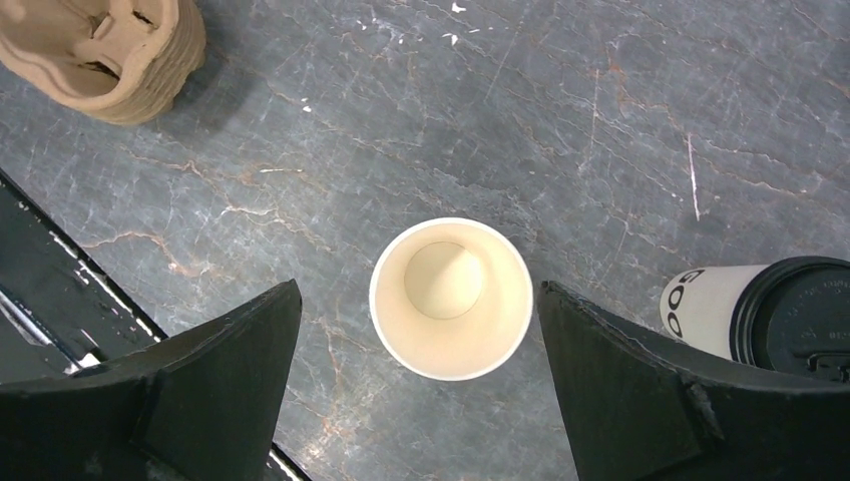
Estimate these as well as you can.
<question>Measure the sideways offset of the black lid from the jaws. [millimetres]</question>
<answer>Right 201mm.</answer>
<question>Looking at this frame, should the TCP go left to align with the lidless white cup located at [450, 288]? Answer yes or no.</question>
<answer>No.</answer>
